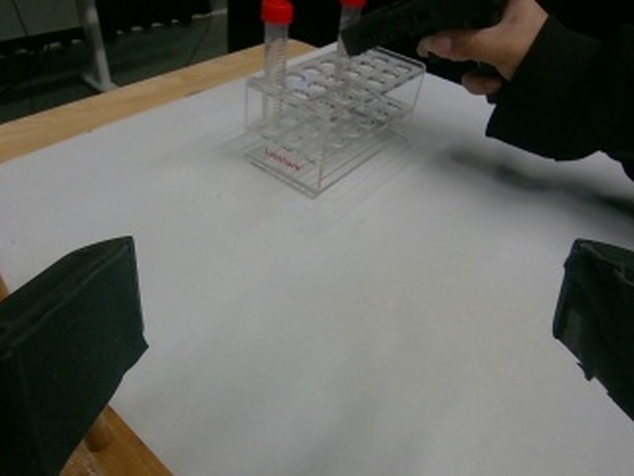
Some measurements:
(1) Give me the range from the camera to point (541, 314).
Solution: around 0.286m
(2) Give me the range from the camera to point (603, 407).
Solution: around 0.240m
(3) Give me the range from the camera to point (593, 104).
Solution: around 0.323m
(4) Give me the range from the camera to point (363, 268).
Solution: around 0.299m
